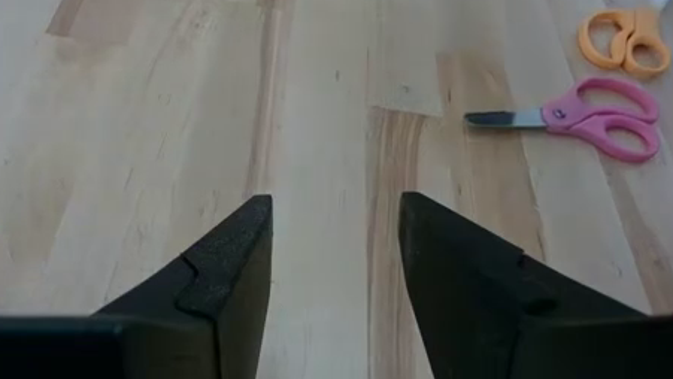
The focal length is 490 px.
### Where's the orange scissors near (636, 21) relative to the claw, left or right?
Right

### Fingertips to the pink scissors near (569, 117): how far?
210 millimeters

### Gripper-frame vertical error to the orange scissors near (636, 21)?
Up by 13 millimeters

### How far does the TCP still need to travel forward to reach the level of the orange scissors near (636, 21)?
230 millimeters

